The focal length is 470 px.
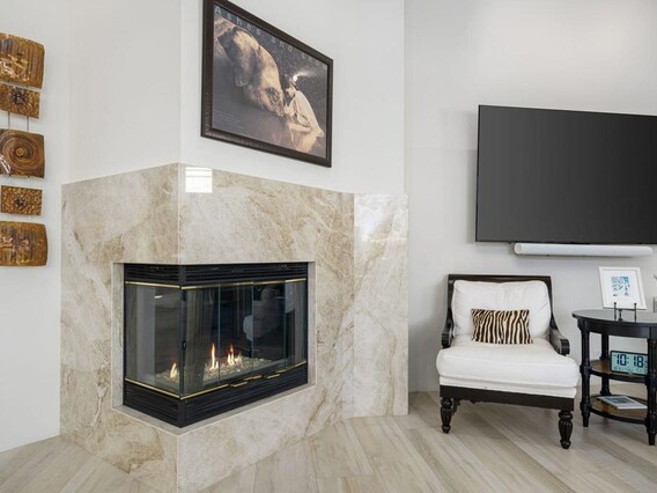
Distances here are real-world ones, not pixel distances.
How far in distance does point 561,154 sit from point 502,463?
7.88ft

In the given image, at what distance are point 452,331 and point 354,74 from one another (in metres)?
1.91

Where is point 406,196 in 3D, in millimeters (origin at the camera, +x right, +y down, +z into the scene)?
(530, -341, 3150)

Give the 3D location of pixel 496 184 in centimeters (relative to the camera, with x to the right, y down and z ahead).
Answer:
(130, -48, 358)

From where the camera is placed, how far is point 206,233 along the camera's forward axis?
217 centimetres

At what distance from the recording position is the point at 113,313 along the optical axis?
240cm

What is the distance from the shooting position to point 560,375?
8.30 ft

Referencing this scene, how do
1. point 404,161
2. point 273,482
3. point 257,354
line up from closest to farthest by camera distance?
point 273,482 < point 257,354 < point 404,161

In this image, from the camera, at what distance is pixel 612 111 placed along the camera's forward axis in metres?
3.96

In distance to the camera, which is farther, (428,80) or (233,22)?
(428,80)

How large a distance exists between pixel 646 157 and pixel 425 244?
1886 mm

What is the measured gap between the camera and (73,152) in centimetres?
269

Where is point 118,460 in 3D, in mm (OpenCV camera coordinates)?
(-1028, 1046, 2296)

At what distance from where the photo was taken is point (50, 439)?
8.65 ft

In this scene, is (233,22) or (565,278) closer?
(233,22)

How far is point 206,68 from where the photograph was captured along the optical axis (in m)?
2.21

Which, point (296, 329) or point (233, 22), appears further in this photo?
point (296, 329)

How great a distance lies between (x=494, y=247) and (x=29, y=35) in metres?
3.43

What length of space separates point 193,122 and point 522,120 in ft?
8.48

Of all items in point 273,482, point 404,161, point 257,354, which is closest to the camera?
point 273,482

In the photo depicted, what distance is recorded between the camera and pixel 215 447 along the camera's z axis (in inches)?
86.0

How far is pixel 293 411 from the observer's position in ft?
8.57

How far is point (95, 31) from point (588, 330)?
336cm
